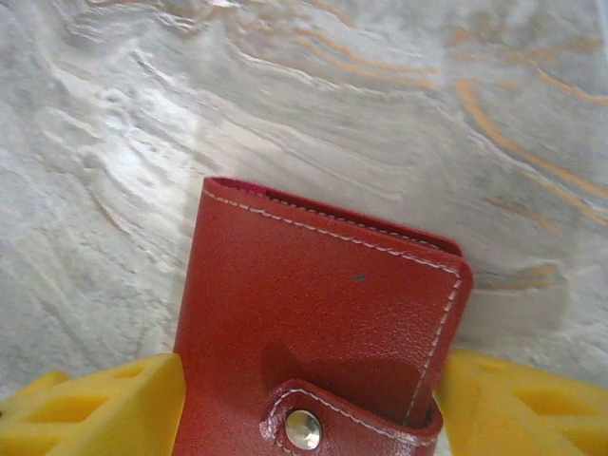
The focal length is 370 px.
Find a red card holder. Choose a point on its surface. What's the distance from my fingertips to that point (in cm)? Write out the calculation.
Where the fingertips would meet: at (309, 368), depth ≈ 9.3 cm
Red card holder: at (321, 309), depth ≈ 9.4 cm
Ahead = object depth - fingertip depth = 9.4 - 9.3 = 0.1 cm
Right of the fingertips ≈ 0.3 cm
Down from the fingertips ≈ -1.5 cm
Straight-line distance = sqrt(ahead^2 + right^2 + down^2) = sqrt(0.1^2 + 0.3^2 + (-1.5)^2) = 1.5 cm
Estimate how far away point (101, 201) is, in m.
0.143
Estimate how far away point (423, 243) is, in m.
0.094
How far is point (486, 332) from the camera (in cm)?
9.4
